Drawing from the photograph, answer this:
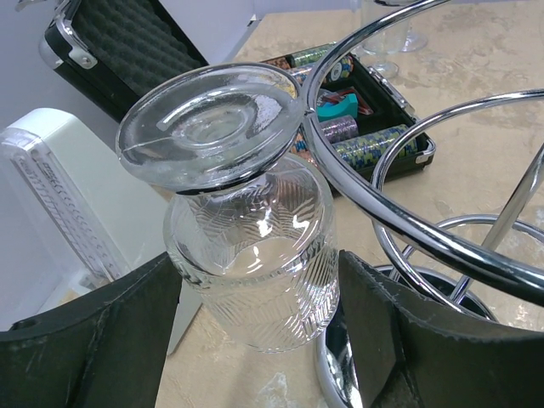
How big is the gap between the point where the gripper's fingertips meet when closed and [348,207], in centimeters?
23.5

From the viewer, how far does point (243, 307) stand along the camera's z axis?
0.398ft

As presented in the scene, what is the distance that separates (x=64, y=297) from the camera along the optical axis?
351 mm

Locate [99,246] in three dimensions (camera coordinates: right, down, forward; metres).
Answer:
(-0.121, 0.027, 0.222)

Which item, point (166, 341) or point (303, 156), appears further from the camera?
point (303, 156)

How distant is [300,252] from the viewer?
0.380ft

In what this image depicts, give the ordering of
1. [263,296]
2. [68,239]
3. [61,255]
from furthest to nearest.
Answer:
[61,255]
[68,239]
[263,296]

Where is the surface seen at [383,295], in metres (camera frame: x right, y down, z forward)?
(0.031, 0.026, 0.095)

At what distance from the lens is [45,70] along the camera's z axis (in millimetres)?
348

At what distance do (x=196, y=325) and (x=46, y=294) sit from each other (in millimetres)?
193

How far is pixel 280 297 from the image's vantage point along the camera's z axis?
121mm

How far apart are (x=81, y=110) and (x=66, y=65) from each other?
0.684 feet

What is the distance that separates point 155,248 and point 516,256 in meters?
0.32

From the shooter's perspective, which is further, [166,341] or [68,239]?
[68,239]

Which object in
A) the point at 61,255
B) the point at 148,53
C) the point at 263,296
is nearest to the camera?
the point at 263,296

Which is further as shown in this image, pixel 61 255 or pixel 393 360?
pixel 61 255

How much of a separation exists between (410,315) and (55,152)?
196 millimetres

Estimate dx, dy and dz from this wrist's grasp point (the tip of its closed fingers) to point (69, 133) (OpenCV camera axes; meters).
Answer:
(-0.111, -0.066, 0.040)

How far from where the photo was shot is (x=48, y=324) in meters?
0.07

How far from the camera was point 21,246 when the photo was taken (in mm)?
338

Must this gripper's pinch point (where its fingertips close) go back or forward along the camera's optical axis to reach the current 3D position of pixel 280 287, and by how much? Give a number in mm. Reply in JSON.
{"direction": "back", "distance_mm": 31}

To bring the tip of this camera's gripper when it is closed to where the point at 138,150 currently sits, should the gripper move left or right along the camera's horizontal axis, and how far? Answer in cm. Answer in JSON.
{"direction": "left", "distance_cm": 3.1}

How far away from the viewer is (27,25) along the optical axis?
0.33 meters

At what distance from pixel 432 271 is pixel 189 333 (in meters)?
0.23

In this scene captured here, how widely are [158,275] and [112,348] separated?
35mm

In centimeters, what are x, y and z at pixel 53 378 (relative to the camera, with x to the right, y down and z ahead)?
(-4.2, 3.2, 6.2)

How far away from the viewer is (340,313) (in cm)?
27.0
